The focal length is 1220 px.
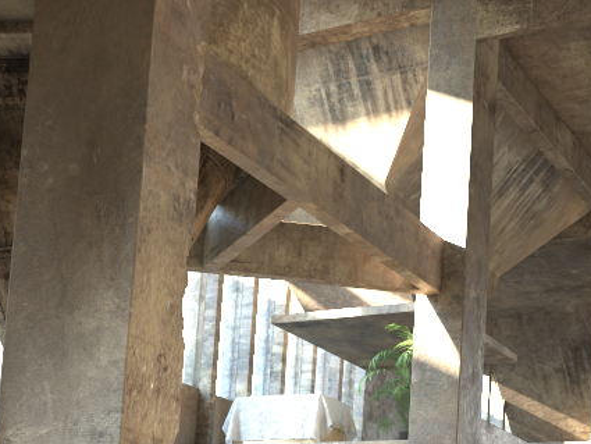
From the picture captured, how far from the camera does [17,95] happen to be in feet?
36.4

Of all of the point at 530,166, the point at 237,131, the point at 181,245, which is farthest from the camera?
the point at 530,166

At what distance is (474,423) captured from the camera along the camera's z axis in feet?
47.2

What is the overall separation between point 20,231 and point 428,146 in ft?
25.0

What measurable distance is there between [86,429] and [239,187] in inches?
234

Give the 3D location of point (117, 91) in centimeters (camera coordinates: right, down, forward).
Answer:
(-119, -85, 856)

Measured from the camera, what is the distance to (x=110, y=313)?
8.01 meters

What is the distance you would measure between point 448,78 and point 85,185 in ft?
25.9

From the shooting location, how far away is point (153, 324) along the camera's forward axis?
8.11m

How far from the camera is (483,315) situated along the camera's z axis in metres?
14.9

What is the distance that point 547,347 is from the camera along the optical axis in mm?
26735

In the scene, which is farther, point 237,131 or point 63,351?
point 237,131

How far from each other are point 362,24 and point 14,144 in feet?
21.5

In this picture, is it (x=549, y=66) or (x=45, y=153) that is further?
(x=549, y=66)

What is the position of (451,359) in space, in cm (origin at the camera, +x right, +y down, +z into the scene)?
(181, 158, 1424)

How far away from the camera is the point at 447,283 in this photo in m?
14.6

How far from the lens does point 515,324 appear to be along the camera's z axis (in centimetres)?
2677

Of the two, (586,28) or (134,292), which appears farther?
(586,28)

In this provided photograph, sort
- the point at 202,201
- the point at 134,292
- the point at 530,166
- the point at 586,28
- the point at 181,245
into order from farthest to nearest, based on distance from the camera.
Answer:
1. the point at 530,166
2. the point at 586,28
3. the point at 202,201
4. the point at 181,245
5. the point at 134,292

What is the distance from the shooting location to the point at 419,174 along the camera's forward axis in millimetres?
17749

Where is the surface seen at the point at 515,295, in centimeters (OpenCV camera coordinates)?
(449, 150, 2536)

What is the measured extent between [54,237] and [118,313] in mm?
845

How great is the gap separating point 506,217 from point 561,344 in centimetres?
749
